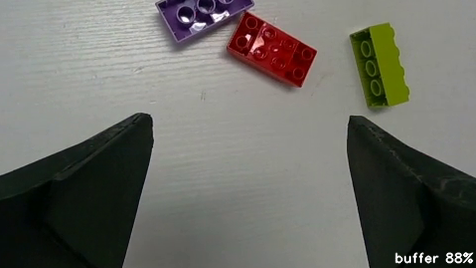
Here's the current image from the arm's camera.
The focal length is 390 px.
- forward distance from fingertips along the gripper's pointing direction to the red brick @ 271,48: 4.7 in
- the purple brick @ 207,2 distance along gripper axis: 5.5 in
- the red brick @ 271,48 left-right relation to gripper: right
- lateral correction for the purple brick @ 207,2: left by 1.4 in
